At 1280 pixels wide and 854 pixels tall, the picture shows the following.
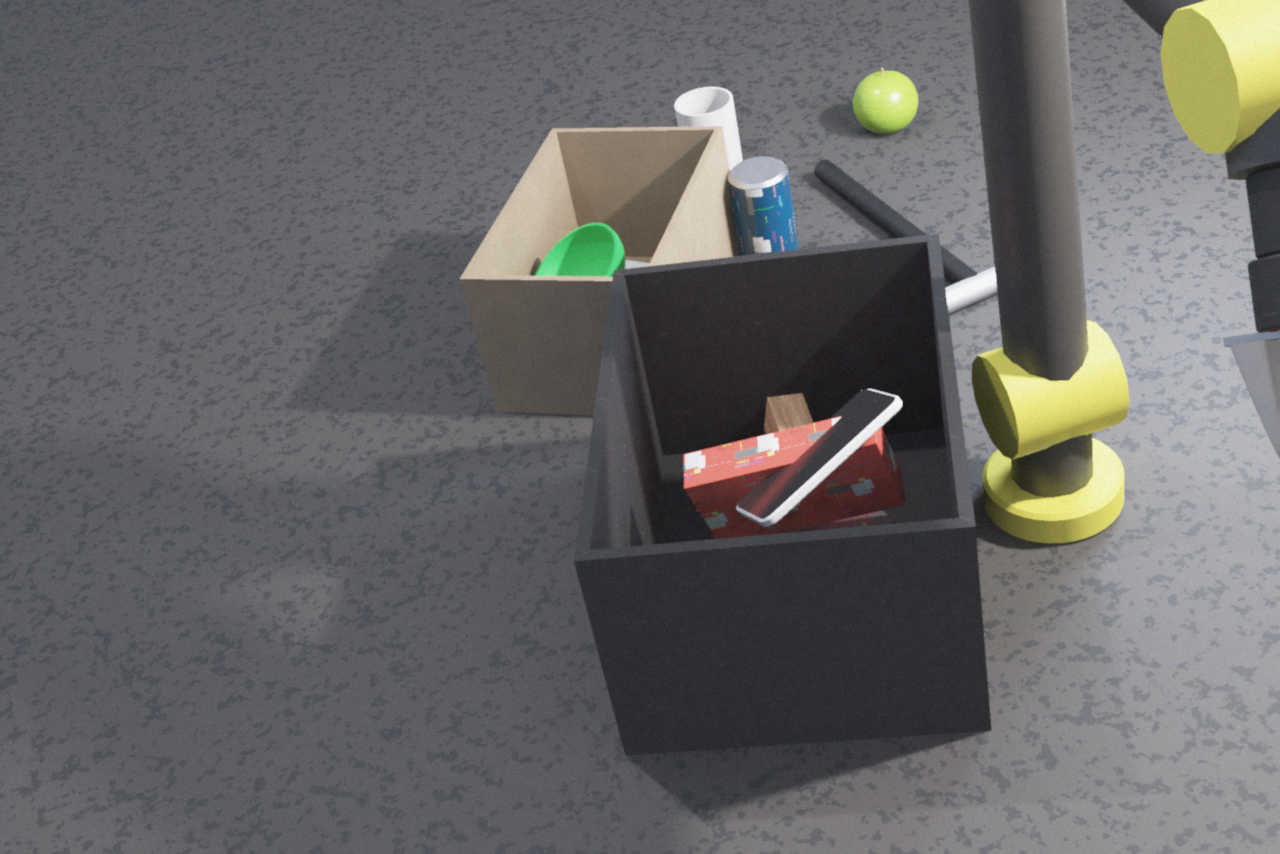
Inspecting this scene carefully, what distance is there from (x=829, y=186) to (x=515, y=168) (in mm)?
433

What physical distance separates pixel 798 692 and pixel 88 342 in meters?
1.123

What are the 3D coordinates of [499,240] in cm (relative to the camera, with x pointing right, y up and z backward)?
(-14.7, 19.5, -186.5)

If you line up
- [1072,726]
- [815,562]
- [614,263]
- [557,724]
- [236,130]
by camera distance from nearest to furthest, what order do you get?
[815,562], [1072,726], [557,724], [614,263], [236,130]

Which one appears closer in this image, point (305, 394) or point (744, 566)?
point (744, 566)

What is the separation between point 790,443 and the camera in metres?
1.492

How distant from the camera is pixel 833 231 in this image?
2.059 m

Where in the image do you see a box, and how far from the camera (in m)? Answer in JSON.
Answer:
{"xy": [769, 454], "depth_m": 1.494}

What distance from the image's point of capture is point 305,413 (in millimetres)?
1954

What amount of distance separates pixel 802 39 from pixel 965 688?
1286 mm

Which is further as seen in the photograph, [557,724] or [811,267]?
[811,267]

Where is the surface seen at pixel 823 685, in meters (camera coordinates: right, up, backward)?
(0.145, -0.205, -1.414)

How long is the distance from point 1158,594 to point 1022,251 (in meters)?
0.322

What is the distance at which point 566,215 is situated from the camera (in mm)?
2044

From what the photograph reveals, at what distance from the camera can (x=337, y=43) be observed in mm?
2718

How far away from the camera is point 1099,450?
162.5 centimetres

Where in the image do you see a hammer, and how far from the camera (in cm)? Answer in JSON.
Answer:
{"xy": [899, 226], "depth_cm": 199.9}

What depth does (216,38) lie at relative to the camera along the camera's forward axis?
281.4 cm

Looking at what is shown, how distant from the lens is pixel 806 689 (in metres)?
1.418
